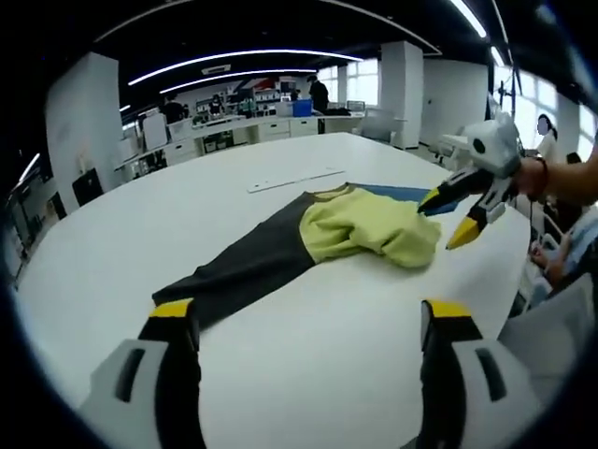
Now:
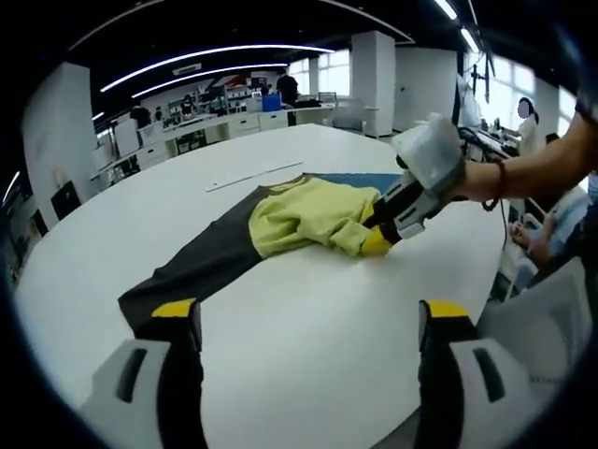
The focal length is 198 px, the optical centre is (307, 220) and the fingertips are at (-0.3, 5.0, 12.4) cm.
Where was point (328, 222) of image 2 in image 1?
[379, 232]
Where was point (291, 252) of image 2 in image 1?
[343, 258]
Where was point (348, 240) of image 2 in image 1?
[400, 250]
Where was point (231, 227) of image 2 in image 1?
[280, 230]
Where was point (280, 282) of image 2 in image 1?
[334, 287]
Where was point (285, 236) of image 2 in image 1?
[338, 242]
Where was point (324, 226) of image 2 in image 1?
[376, 235]
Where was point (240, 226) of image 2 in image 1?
[290, 230]
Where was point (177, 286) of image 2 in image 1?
[221, 287]
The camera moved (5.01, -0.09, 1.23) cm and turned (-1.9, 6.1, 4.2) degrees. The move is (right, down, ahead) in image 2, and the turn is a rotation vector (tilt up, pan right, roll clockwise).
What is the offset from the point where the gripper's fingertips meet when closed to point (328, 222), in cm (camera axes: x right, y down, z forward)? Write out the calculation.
In image 1: (379, 232)
Lens distortion: too large to triangulate
Estimated depth ≈ 29.3 cm
Right of the camera = (x - centre x) × depth / focal length = (328 - 307) × 29.3 / 198 = 3.1 cm
Down from the camera = (y - centre y) × depth / focal length = (222 - 220) × 29.3 / 198 = 0.3 cm
Offset = (right, down, depth) - fingertips = (3.1, 0.3, 29.3) - (-0.3, 5.0, 12.4) = (3.4, -4.7, 16.9) cm
If I closed now, would that point be between the fingertips? no
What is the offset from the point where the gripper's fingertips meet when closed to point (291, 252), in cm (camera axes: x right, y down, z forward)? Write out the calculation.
In image 1: (343, 258)
Lens distortion: small
Corrected for the turn = (343, 258) rotated by (1.9, -6.1, -4.2) degrees = (324, 249)
Shift in x = 324 - 291 = 33 px
Pixels from centre = 324 - 307 = 17 px
Depth = (focal length × move right - pixels from centre × move ahead) / shift = (198 × 5.01 - 17 × 1.23) / 33 = (991.98 - 20.91) / 33 = 971.07 / 33 = 29.4 cm
Right of the camera = (x - centre x) × depth / focal length = (291 - 307) × 29.4 / 198 = -2.4 cm
Down from the camera = (y - centre y) × depth / focal length = (252 - 220) × 29.4 / 198 = 4.8 cm
Offset = (right, down, depth) - fingertips = (-2.4, 4.8, 29.4) - (-0.3, 5.0, 12.4) = (-2.1, -0.2, 17.0) cm
If I closed now, would that point be between the fingertips? no
